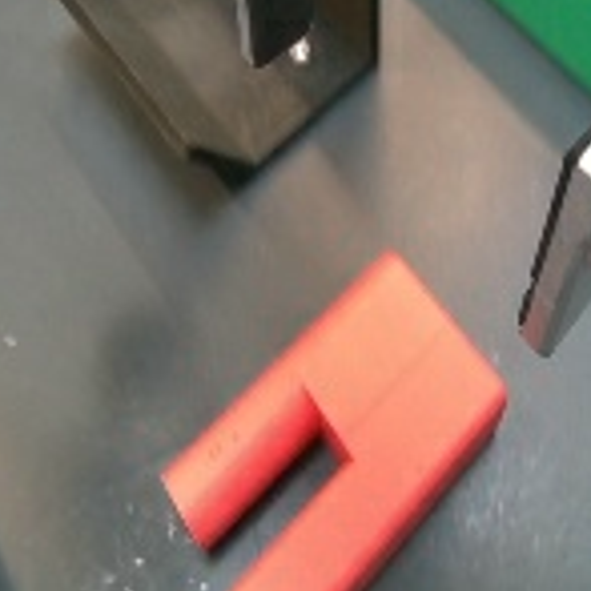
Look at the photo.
* **camera range to pixel (78,102):** 312 mm.
* **pixel (118,207) distance from viewpoint:** 284 mm.
* **nearer to lens (pixel (227,568) / pixel (118,162)):** Pixel (227,568).
